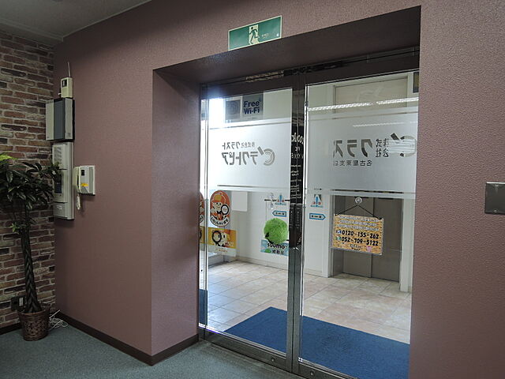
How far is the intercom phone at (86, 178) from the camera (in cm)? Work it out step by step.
Edges: (84, 165), (84, 194)
Actual span across the line of sight: about 24.8 cm
Span in pixels = 194 - 165 = 29 px
Focal length: about 350 px
Depth = focal length * actual span / span in pixels = 350 * 24.8 / 29 = 299.3 cm
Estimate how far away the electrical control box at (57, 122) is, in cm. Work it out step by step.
Edges: (59, 97), (59, 141)
Actual span across the line of sight: about 38.8 cm
Span in pixels = 141 - 97 = 44 px
Depth = focal length * actual span / span in pixels = 350 * 38.8 / 44 = 308.6 cm
